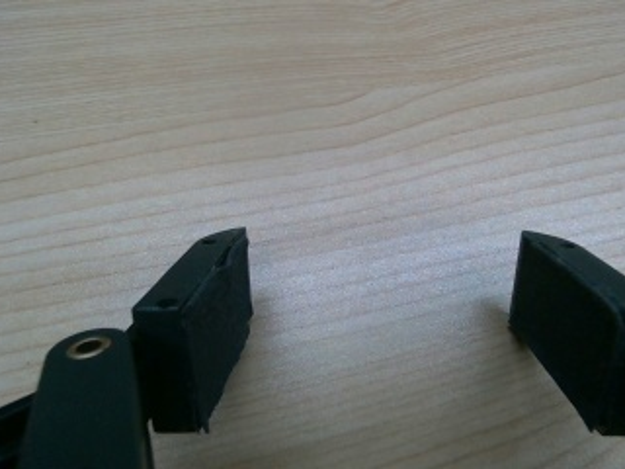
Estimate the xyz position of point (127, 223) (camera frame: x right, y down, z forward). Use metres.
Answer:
(-0.051, -0.003, 0.121)

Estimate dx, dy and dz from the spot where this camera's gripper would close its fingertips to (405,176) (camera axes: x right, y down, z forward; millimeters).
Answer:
(10, -24, 14)

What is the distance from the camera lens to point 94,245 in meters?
0.12

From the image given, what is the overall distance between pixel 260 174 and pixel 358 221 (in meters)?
0.03

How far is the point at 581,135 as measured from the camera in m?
0.13

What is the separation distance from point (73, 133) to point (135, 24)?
0.06 m

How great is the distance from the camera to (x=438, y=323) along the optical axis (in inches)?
4.06

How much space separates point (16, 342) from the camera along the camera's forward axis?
0.10 metres

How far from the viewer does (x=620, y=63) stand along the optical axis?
0.15 m

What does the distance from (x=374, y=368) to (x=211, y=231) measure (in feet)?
0.19

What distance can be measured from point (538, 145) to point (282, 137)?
8.2 cm

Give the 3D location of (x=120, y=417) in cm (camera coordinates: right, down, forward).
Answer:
(-2.2, 2.1, 5.0)

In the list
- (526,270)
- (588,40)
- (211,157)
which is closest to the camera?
(526,270)

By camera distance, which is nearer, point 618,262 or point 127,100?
point 618,262

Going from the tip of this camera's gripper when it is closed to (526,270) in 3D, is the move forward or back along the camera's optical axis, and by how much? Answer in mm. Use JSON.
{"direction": "back", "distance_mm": 28}

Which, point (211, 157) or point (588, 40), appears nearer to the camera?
point (211, 157)

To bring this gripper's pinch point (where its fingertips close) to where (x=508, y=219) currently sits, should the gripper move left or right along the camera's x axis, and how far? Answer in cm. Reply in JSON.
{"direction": "right", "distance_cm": 3.8}

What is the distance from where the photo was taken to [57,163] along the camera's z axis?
13.3 centimetres

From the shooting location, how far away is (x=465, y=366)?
9.8 centimetres

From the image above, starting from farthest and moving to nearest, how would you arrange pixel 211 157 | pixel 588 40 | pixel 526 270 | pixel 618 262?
pixel 588 40 → pixel 211 157 → pixel 618 262 → pixel 526 270

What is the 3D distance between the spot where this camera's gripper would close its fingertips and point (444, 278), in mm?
18

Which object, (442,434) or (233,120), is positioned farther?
(233,120)

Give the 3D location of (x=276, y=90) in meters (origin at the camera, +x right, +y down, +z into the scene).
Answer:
(-0.012, -0.049, 0.145)

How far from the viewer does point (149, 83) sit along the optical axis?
0.490 ft

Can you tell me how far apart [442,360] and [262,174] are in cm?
7.2

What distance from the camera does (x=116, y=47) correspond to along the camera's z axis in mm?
159

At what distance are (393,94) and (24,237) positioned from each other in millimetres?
119
